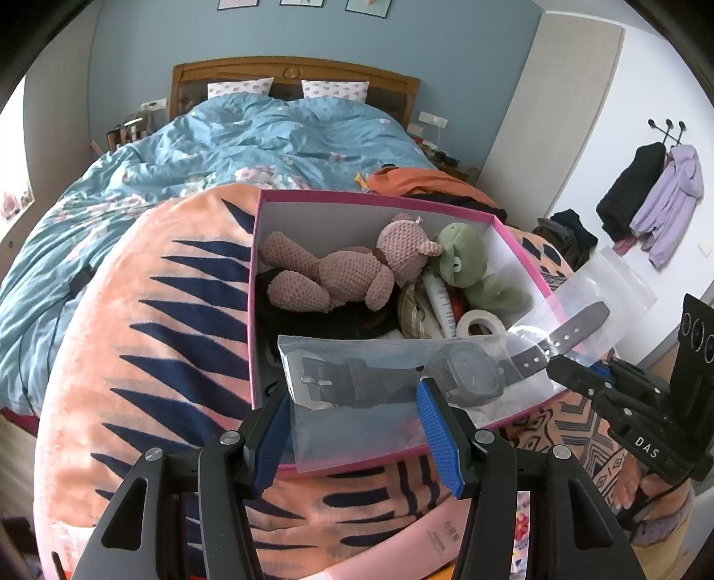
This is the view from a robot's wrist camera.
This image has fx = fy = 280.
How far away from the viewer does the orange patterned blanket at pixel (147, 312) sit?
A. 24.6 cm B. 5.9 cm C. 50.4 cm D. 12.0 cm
A
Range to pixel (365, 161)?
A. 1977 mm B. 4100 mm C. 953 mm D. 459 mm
C
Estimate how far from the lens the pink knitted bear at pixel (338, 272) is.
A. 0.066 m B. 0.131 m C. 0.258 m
C
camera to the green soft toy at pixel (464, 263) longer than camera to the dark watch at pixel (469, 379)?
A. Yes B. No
A
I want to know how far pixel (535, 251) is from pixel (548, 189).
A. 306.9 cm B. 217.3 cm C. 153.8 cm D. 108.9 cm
C
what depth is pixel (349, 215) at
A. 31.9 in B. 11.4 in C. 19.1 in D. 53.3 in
B
